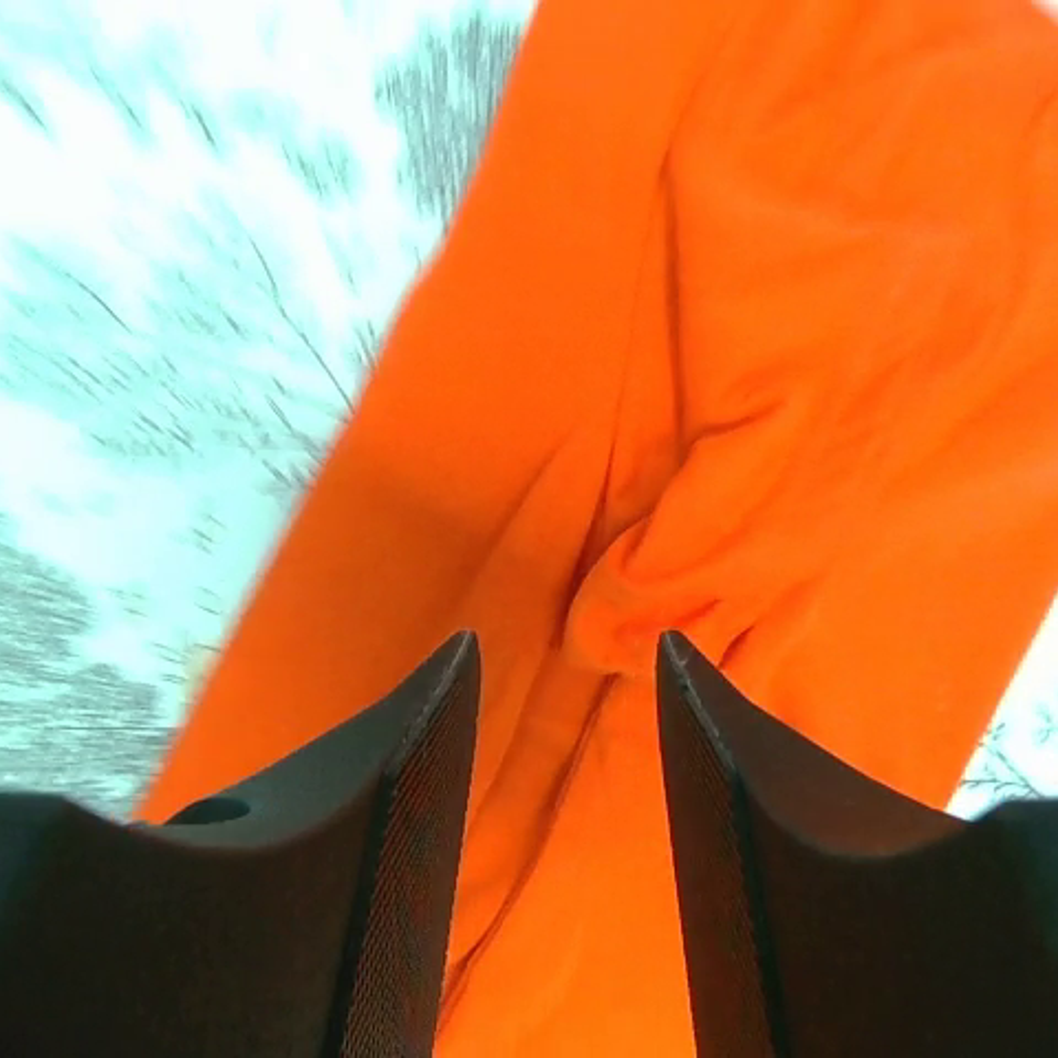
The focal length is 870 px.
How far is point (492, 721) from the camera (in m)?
0.240
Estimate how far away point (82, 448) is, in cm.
23.1
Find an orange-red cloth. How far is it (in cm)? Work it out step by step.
Pixel: (796, 336)
Endpoints: (398, 321), (1030, 635)
Size in the image = sqrt((1030 - 398)^2 + (635 - 321)^2) = 706 px
Actual size ≈ 20.3 cm
Distance from the camera = focal length * actual size / size in the image = 870 * 20.3 / 706 = 25.0 cm
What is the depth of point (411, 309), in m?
0.228
